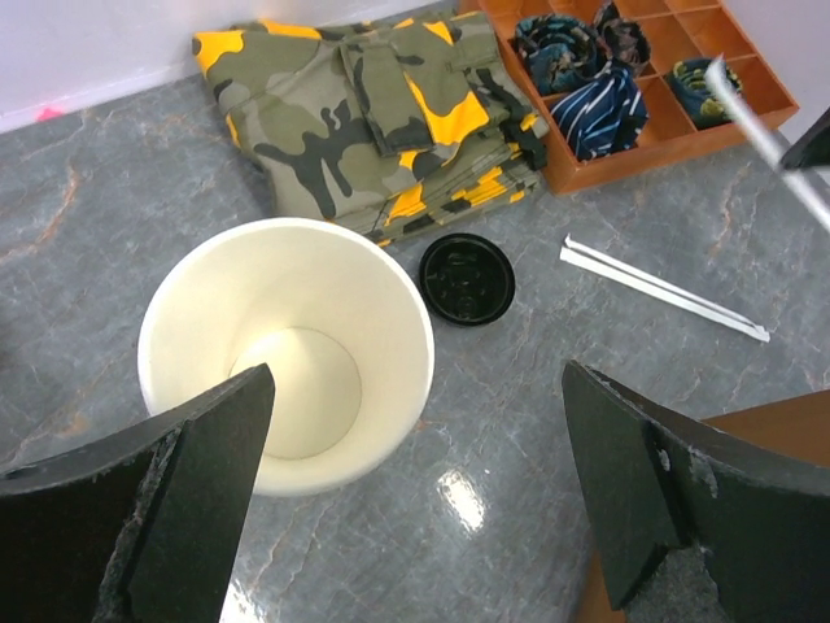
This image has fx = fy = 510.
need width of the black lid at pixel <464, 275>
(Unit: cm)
8.8 centimetres
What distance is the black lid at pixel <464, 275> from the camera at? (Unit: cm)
47.1 centimetres
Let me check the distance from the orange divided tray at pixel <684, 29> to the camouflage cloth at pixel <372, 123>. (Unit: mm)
431 millimetres
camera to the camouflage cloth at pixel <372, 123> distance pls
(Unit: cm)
47.1 centimetres
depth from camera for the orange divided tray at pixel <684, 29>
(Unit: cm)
61.6 centimetres
